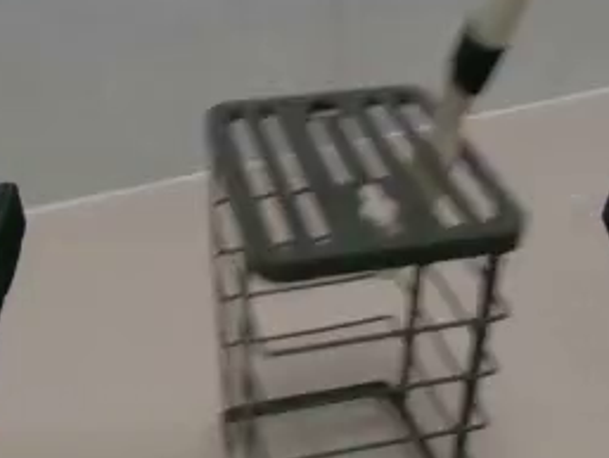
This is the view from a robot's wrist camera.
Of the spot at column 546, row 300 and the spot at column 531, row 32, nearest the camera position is the spot at column 546, row 300.
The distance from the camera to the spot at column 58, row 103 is 74.3 centimetres.
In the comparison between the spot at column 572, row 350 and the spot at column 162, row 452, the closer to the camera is the spot at column 162, row 452.
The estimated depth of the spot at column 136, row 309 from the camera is 61.3 centimetres.
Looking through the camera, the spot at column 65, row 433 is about 48.4 centimetres away.
